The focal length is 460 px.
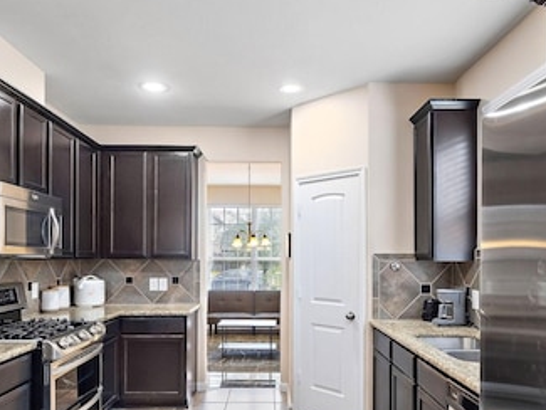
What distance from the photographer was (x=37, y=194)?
10.0 feet

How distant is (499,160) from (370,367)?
2.49m

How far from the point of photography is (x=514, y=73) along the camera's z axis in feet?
9.27

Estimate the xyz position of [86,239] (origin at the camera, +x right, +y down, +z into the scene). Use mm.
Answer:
(-1686, 329, 4232)

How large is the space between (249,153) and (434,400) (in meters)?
3.44

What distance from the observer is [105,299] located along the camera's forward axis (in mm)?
4646

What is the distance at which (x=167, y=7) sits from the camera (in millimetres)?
2717

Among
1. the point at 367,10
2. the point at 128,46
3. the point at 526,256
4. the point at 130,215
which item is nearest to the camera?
the point at 526,256

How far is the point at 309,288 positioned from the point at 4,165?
96.9 inches

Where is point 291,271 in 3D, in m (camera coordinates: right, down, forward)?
(0.18, 0.66, 4.50)

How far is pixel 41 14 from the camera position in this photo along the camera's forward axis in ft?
9.18

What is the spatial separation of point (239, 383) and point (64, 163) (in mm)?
2895

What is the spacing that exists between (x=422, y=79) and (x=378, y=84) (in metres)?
0.34

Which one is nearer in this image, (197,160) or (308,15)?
(308,15)

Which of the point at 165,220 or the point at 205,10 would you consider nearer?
the point at 205,10

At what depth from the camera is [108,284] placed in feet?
15.6

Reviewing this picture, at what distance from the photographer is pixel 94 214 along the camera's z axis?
14.5 ft

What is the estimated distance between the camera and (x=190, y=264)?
4.79 meters

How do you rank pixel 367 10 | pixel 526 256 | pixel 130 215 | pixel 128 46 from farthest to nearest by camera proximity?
pixel 130 215, pixel 128 46, pixel 367 10, pixel 526 256

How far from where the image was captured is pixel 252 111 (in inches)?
180

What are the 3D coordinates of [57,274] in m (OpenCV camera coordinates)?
(-2.04, 0.68, 4.40)

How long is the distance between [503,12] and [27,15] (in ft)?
8.86

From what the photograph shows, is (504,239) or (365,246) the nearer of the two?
(504,239)
